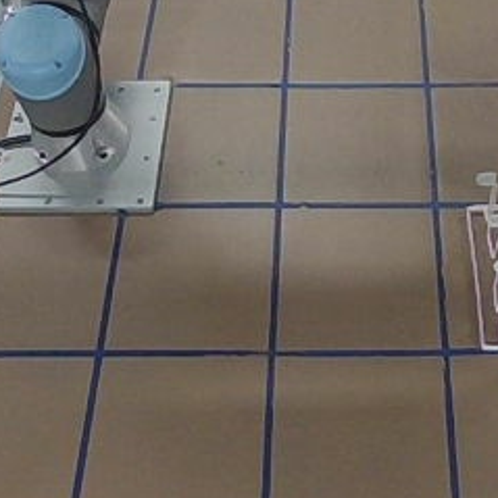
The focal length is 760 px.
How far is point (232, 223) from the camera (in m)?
1.168
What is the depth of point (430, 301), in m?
1.100
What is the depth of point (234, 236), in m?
1.156
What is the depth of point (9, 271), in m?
1.125
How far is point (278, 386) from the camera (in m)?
1.035
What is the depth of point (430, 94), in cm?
129.1
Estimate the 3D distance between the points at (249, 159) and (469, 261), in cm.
38.8
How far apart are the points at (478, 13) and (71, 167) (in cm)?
75.4
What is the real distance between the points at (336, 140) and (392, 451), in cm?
50.9
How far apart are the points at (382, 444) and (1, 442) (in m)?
0.500
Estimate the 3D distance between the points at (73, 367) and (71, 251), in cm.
18.6
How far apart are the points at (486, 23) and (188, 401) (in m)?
0.833
